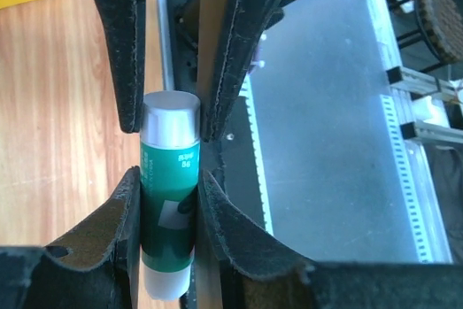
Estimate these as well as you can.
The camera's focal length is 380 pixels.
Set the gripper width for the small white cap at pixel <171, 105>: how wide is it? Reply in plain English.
Probably around 1.6 cm.
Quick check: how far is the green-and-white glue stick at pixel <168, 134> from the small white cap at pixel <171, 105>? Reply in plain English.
Close to 0.8 cm.
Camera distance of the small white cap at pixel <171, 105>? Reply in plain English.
Close to 11.3 cm.
